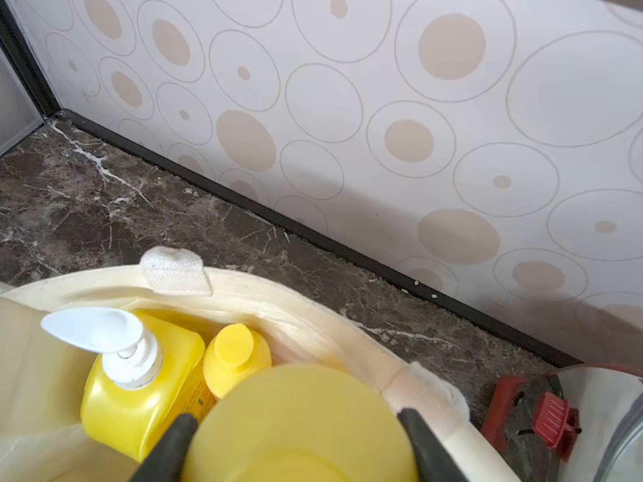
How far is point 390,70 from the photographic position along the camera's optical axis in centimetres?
37.1

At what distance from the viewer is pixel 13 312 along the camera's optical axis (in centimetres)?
19.3

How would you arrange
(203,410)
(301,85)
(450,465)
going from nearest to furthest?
(450,465) → (203,410) → (301,85)

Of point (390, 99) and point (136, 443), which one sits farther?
point (390, 99)

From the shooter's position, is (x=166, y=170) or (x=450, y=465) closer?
(x=450, y=465)

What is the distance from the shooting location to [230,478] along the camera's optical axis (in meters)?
0.065

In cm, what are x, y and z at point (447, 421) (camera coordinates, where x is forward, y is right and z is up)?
(19.4, 6.5, -8.7)

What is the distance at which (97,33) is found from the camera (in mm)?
492

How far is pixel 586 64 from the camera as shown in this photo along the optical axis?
303 mm

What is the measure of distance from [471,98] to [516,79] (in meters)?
0.040

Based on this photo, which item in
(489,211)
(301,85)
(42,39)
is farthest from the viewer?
(42,39)

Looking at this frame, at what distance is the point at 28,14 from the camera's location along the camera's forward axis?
519mm

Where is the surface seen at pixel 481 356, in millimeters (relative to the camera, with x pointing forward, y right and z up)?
(533, 224, -152)

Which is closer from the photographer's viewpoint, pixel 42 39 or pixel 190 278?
pixel 190 278

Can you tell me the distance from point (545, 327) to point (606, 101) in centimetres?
34.8

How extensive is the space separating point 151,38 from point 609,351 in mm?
757

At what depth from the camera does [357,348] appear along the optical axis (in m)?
0.212

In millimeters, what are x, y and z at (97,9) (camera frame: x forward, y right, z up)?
(461, -309, 298)

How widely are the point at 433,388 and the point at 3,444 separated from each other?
241mm

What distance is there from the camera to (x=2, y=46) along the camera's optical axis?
550 mm

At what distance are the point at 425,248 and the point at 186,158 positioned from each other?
435mm

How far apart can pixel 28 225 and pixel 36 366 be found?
1.378 ft

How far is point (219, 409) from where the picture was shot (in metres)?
0.077
